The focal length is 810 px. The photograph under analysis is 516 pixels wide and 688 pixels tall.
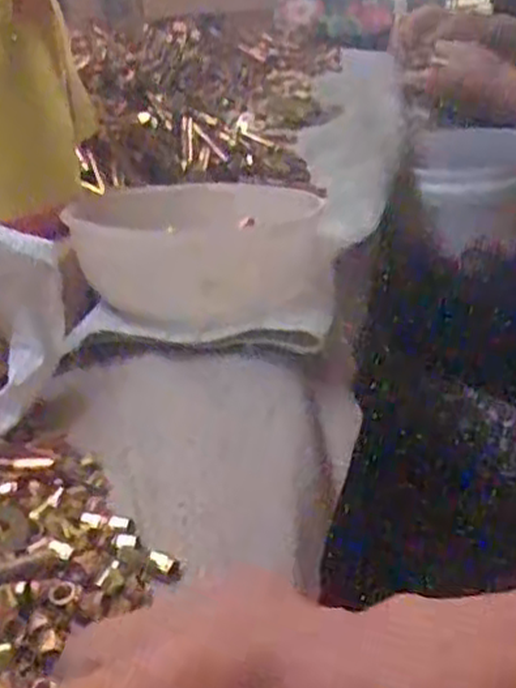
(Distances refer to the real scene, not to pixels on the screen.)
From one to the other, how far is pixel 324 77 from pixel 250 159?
0.388m

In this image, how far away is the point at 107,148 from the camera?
22.88 inches

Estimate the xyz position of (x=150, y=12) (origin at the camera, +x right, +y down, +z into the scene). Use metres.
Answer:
(-0.160, -0.493, 1.203)

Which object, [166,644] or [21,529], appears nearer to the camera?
[166,644]

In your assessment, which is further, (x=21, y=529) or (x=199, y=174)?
(x=199, y=174)

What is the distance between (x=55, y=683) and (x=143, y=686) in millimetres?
30

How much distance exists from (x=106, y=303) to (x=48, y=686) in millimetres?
229

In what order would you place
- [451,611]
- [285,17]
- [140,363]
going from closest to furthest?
[451,611] → [140,363] → [285,17]

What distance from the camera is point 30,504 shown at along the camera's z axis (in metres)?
0.339

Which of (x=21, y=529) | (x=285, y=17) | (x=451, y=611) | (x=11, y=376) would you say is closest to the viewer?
(x=451, y=611)

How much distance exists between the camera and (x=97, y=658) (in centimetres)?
27.5

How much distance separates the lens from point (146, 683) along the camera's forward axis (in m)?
0.272

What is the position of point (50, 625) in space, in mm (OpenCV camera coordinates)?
(-73, 100, 281)

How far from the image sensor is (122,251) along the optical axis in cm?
43.2

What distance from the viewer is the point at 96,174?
1.894 feet

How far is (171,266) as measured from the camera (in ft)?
1.426

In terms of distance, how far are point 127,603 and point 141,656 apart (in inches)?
0.89

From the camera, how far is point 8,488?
0.343 m

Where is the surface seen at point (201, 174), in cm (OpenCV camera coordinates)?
(-4.5, -13.6, 64.7)

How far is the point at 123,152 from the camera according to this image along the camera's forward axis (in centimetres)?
59.3

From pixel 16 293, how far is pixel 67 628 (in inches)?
6.39

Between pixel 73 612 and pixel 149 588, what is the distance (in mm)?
35

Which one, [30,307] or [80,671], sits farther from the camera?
[30,307]
